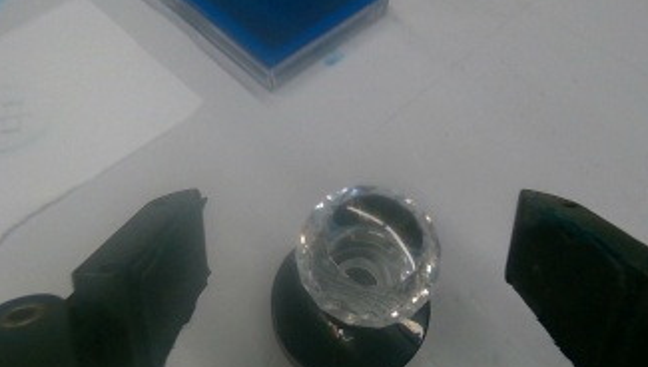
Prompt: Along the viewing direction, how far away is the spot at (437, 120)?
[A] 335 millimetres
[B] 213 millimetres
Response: B

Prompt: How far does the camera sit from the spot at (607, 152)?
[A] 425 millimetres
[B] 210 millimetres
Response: B

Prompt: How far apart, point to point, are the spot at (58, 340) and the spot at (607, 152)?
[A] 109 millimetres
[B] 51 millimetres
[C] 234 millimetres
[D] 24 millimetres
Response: C

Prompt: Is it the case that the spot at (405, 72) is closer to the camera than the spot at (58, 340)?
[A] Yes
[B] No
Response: B

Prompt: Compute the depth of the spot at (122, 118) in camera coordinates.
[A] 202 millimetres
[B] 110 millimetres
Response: A

